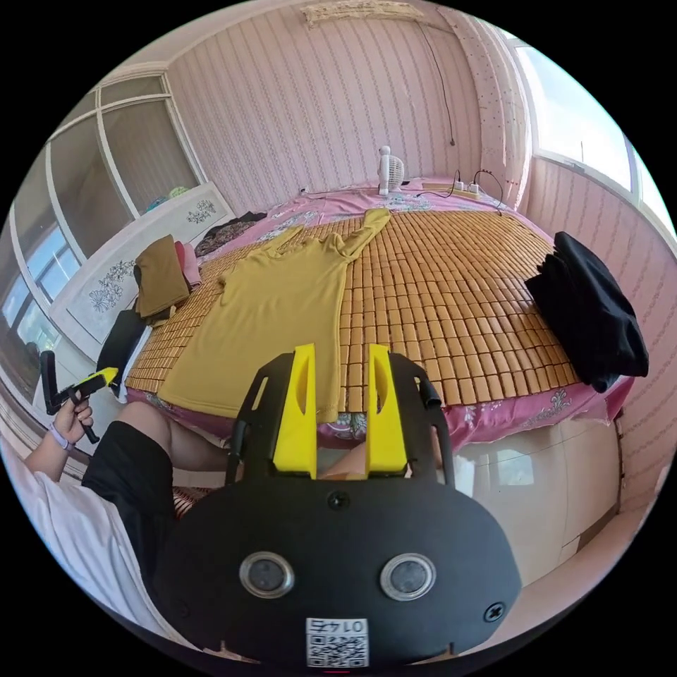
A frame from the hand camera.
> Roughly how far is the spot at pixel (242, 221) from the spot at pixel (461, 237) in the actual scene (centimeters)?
Just about 140.3 cm.
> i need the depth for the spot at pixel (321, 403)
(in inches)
Estimated at 10.7 in.
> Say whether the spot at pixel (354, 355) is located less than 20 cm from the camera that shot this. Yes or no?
no
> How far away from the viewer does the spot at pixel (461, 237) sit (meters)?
I'd estimate 0.473 m.
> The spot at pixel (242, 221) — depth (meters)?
Depth: 1.181 m.
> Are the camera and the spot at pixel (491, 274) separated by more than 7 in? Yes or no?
yes
